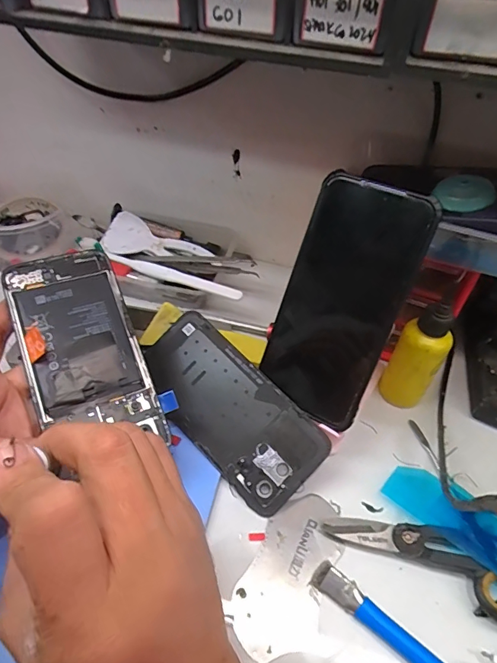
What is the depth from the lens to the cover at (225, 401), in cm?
32.9
